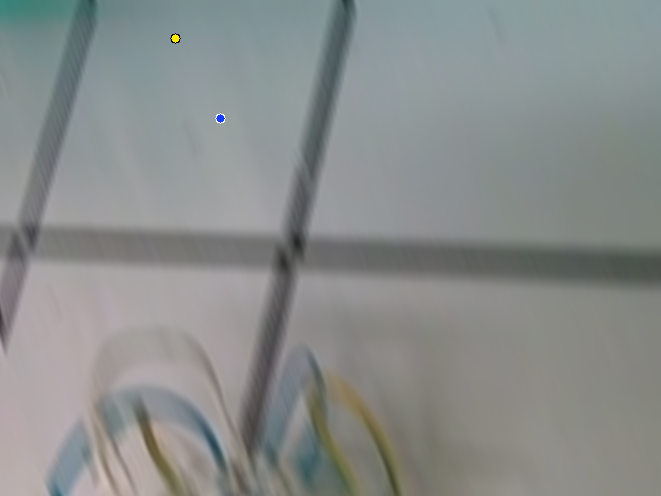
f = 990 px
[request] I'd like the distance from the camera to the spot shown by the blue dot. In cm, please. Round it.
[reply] 27
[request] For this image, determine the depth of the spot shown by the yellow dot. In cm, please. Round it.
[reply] 29
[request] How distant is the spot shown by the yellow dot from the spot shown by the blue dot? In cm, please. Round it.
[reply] 4
